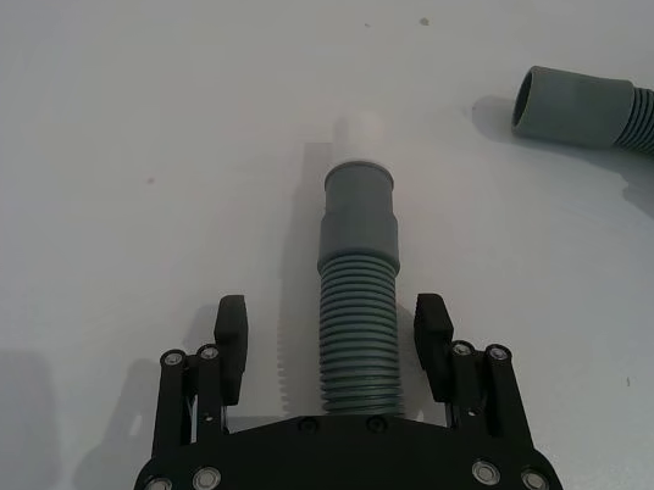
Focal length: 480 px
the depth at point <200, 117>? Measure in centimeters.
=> 22.3 centimeters
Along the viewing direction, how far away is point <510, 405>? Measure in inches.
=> 5.1 inches
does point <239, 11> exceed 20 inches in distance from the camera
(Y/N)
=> N
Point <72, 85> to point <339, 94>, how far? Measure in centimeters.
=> 12.8 centimeters
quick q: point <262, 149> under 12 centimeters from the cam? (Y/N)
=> N
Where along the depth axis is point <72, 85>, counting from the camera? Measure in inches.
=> 9.0 inches
